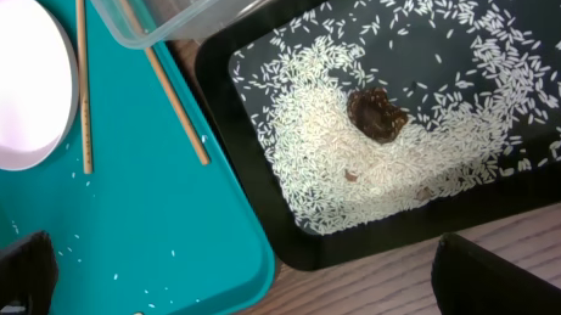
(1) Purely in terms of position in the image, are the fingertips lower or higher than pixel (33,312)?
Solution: Higher.
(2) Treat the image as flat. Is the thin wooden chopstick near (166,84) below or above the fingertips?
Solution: Above.
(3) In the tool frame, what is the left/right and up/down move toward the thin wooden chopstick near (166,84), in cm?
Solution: left: 7.0; down: 5.5
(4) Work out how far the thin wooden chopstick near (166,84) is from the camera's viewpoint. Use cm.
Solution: 35.1
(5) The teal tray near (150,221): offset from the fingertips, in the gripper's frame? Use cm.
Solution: left: 9.0; down: 18.3; forward: 22.5
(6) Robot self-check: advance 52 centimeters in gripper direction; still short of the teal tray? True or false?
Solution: False.
